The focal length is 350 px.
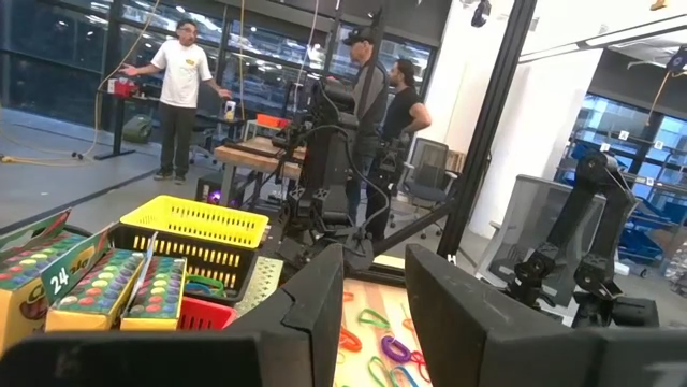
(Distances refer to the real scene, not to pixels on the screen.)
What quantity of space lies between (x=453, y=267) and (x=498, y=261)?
2.12m

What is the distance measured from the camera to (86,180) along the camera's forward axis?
3.27 meters

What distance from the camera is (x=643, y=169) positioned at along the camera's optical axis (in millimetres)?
4241

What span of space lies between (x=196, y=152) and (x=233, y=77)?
0.99 meters

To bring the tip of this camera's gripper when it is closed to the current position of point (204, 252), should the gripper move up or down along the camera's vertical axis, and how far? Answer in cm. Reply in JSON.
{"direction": "down", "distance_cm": 4.3}

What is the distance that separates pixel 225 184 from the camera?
2.12 metres

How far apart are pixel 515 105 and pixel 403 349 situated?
3.76m

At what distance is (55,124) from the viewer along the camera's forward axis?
397.7 centimetres

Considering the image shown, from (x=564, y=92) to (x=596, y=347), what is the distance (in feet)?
13.48

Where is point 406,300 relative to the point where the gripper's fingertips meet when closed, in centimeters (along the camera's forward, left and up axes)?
(67.1, -12.6, -21.3)

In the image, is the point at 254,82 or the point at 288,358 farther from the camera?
the point at 254,82

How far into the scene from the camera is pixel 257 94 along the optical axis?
13.417 ft

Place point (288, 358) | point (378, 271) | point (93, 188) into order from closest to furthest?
1. point (288, 358)
2. point (378, 271)
3. point (93, 188)

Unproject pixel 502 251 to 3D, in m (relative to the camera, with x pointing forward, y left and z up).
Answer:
(1.997, -0.907, -0.312)

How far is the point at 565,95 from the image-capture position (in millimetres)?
3387

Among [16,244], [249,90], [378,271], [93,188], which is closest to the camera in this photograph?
[16,244]

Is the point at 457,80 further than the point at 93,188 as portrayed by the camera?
Yes

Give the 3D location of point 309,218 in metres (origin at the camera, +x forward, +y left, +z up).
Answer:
(0.688, 0.071, -0.043)

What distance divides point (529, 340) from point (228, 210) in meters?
0.48

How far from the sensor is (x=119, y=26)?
3.80 metres

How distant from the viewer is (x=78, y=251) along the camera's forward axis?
0.20 meters

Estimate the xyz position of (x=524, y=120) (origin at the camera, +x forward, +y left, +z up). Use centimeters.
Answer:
(362.5, -187.4, 79.5)

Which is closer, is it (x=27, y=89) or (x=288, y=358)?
(x=288, y=358)

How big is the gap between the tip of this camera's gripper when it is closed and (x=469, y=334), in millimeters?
48

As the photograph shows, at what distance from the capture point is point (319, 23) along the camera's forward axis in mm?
4063

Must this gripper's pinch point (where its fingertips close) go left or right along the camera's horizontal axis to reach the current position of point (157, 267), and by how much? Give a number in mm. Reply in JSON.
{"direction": "left", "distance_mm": 135}

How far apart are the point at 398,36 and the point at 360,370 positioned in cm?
439.8
